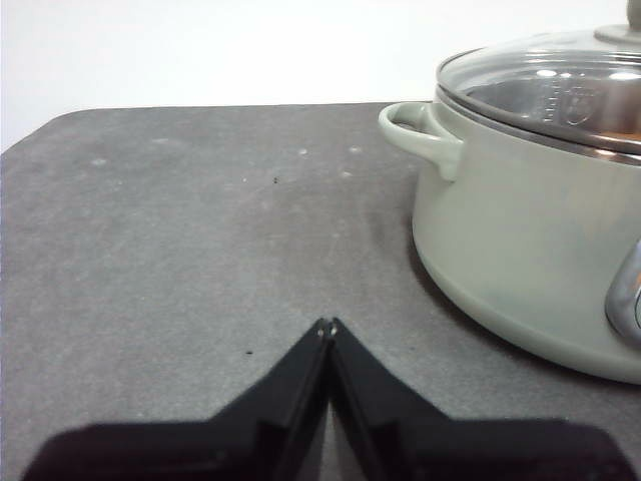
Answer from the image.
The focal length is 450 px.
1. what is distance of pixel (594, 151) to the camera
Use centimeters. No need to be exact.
19 centimeters
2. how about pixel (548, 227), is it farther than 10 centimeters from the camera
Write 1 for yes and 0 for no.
1
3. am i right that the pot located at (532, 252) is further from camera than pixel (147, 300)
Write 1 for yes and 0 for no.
0
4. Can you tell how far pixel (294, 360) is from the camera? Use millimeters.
102 millimeters
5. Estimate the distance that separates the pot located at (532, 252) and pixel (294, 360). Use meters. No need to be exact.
0.17 meters
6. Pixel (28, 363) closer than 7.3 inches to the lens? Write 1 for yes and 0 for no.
0
